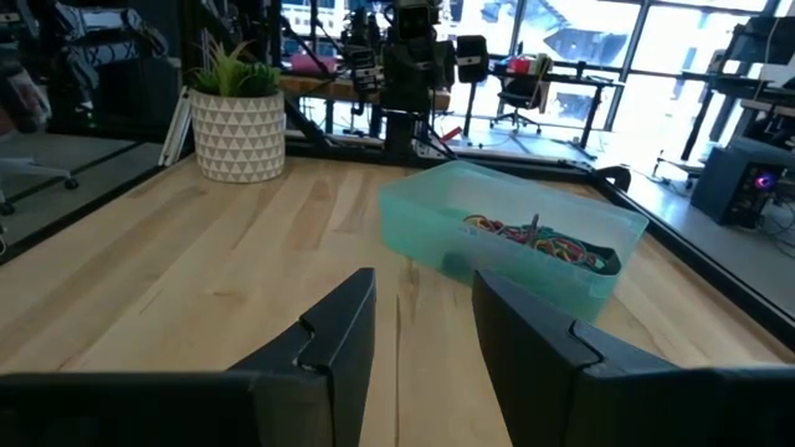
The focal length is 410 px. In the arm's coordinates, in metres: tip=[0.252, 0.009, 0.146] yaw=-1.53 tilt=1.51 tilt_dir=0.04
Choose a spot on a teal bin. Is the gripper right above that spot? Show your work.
Teal bin: pixel (426, 229)
Where the gripper would land: below the picture
Gap right in the picture ≈ 0.026 m
Gap up in the picture ≈ 0.281 m
Picture right, in the arm's axes = (cos(yaw), sin(yaw)) = (cos(-1.53), sin(-1.53)) = (0.041, -0.999)
Picture up, in the arm's axes = (-sin(yaw), cos(yaw)) = (0.999, 0.041)
Move = gap right × picture right + gap up × picture up = 0.026 × (0.041, -0.999) + 0.281 × (0.999, 0.041) = (0.282, -0.014) m
Target = tip + move = (0.252, 0.009) + (0.282, -0.014) = (0.534, -0.005) m
Length of the move = √(0.282² + (-0.014)²) = 0.282 m
Lined up (within 0.02 m)? 0.282 ≥ 0.02, so no
